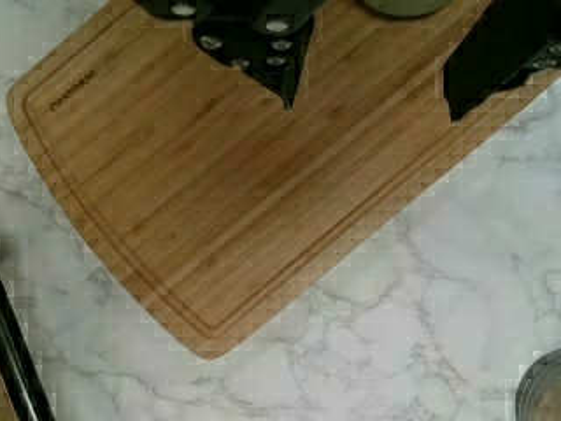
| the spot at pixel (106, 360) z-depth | 454 mm. |
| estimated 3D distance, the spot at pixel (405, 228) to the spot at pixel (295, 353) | 137 mm. |
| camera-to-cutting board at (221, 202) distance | 443 mm. |
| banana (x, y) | Can't see any banana. |
